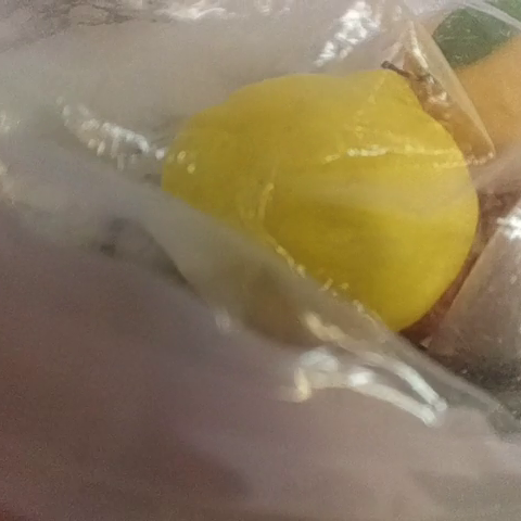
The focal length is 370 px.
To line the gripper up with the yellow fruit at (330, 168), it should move 0.3 inches right and 2.9 inches up.
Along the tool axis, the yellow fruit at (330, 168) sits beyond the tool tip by 0.8 inches.
